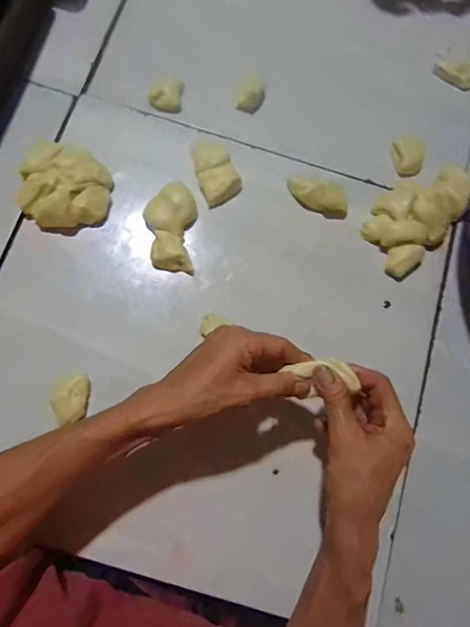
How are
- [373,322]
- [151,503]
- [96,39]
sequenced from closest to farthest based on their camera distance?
[151,503] < [373,322] < [96,39]

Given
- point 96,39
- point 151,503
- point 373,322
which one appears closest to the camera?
point 151,503

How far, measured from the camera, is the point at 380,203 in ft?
1.625

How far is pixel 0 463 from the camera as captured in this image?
310 millimetres

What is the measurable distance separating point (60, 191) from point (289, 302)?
286mm

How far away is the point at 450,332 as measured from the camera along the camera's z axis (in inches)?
18.79

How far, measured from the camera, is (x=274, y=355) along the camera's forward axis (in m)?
0.343

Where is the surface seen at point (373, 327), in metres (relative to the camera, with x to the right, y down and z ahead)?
(0.162, 0.016, 0.471)

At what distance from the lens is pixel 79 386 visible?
1.375 ft

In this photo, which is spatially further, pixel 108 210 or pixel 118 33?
pixel 118 33

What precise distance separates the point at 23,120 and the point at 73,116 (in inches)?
2.27

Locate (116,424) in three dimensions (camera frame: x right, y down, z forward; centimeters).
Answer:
(-9.1, 8.6, 31.2)

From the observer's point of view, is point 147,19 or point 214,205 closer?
point 214,205

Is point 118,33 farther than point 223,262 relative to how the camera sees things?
Yes

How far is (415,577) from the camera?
1.564ft

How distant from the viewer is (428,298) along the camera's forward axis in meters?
0.490

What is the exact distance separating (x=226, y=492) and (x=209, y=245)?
28.0cm

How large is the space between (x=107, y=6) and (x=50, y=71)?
0.132m

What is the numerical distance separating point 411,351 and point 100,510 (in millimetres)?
389

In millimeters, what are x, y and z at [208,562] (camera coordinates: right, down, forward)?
(-27, 258, 418)

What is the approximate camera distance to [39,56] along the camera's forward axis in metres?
0.509

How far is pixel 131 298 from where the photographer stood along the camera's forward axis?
456mm

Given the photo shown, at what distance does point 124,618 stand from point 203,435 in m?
0.175
